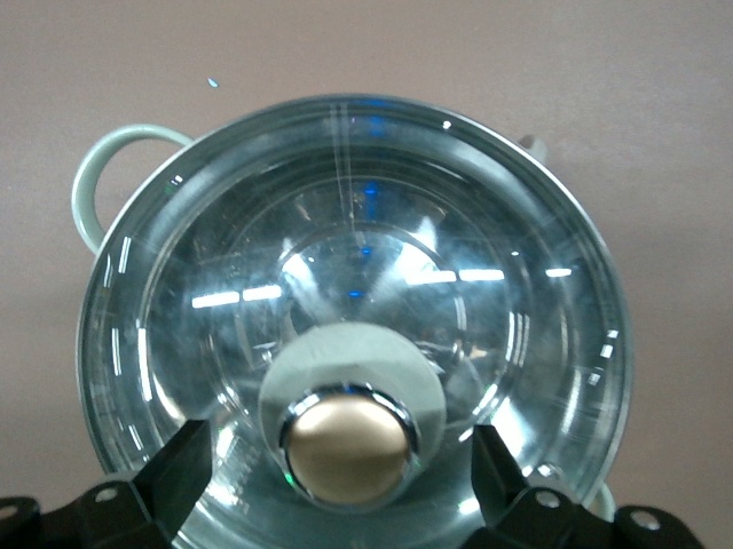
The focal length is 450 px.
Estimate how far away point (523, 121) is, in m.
0.30
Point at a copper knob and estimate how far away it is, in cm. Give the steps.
Pixel: (346, 443)
Endpoints: (307, 410), (388, 492)
Apparent size = sqrt((388 - 307)^2 + (492 - 410)^2) = 115 px
Real size: about 3.6 cm
Distance from the camera = focal length * real size / apparent size = 450 * 3.6 / 115 = 14.1 cm
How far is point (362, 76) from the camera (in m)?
0.30
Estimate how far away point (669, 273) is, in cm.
31.5
